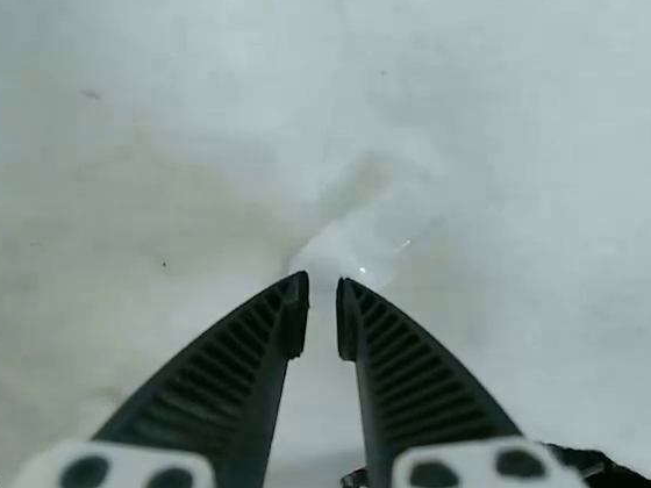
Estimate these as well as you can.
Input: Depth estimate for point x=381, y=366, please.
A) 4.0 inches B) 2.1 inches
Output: A
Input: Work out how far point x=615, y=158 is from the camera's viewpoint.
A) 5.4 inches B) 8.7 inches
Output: A
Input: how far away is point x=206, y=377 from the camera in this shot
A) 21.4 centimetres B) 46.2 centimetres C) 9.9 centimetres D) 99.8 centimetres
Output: C
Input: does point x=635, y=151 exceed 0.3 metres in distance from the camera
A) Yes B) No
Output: B
